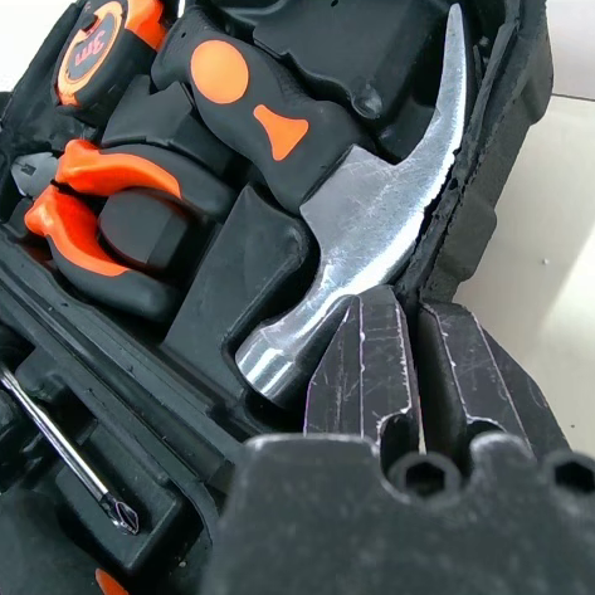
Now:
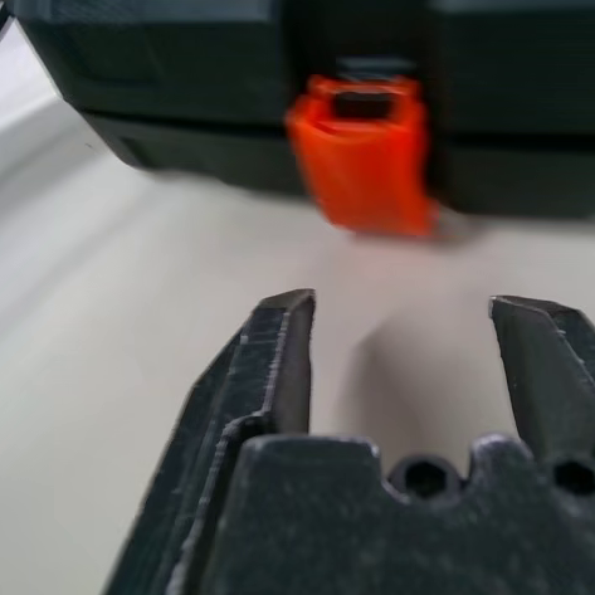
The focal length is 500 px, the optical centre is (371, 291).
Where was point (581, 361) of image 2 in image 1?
on the gripper
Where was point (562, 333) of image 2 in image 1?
on the gripper
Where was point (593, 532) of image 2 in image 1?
on the gripper
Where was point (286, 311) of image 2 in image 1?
on the gripper
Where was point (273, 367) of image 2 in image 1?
on the gripper
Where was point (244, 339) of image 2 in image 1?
on the gripper
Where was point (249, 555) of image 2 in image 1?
on the gripper
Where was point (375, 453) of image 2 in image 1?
on the gripper
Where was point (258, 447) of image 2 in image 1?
on the gripper
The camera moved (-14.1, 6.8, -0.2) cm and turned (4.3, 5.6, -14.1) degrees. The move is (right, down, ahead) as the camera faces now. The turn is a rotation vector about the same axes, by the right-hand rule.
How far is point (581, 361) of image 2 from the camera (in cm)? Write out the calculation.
Match in image 1: it moves with the camera, so can't triangulate
Depth ≈ 7.1 cm
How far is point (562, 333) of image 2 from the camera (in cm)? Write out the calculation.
Match in image 1: it moves with the camera, so can't triangulate
Depth ≈ 7.7 cm
